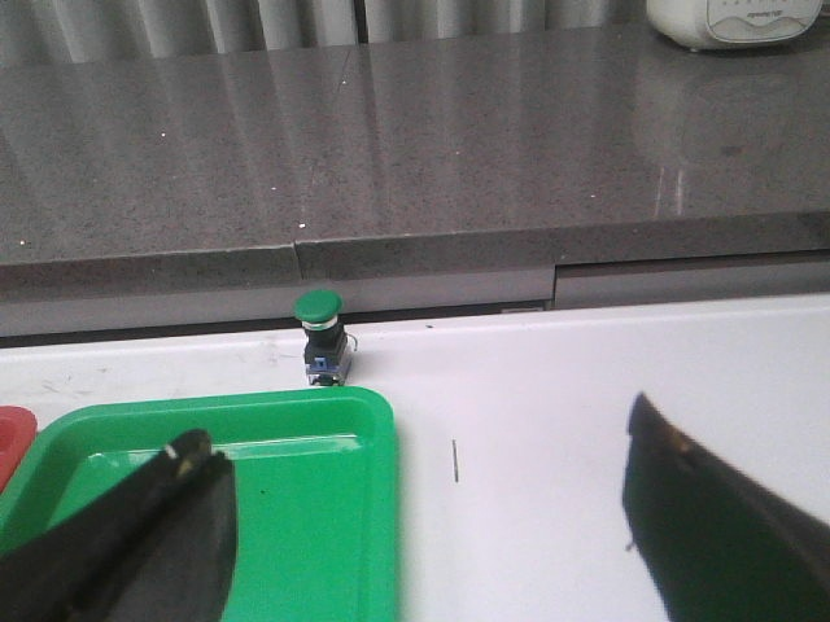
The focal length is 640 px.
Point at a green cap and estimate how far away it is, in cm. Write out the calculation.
Pixel: (315, 307)
Edge pixels: (295, 306), (340, 306)
Size in the image = 340 - 295 = 45 px
Actual size ≈ 3.6 cm
Distance from the camera = focal length * actual size / size in the image = 640 * 3.6 / 45 = 51.2 cm
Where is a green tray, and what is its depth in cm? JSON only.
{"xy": [313, 452], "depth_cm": 46.6}
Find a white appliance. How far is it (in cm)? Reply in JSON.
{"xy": [702, 25], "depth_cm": 82.6}
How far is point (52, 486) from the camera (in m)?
0.447
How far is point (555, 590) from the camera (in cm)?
37.5
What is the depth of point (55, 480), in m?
0.451
